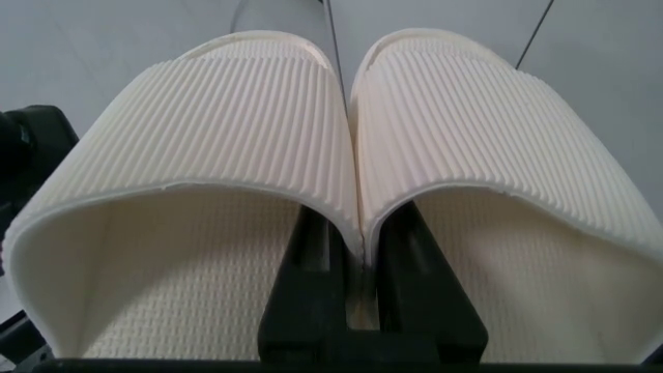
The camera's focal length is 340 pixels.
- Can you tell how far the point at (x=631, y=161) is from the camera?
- Approx. 27.6 centimetres.
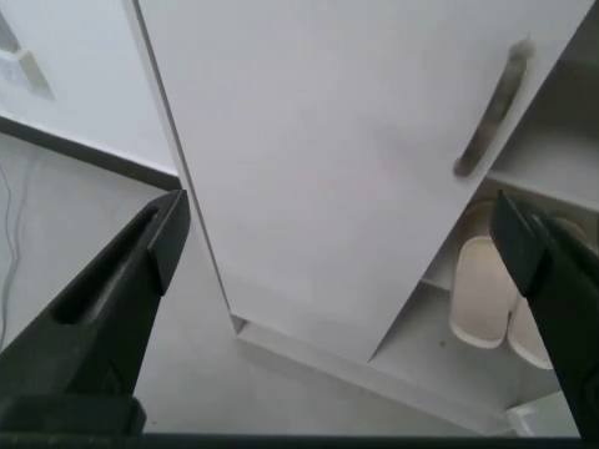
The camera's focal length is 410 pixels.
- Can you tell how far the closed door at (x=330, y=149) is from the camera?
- Approx. 33.6 centimetres.
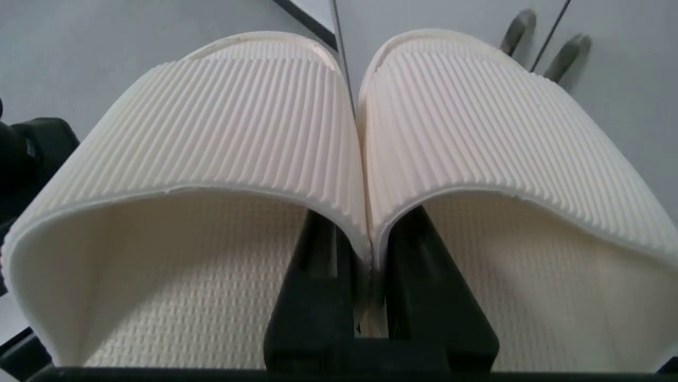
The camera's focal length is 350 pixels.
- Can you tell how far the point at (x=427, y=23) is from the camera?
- Approx. 36.7 centimetres.
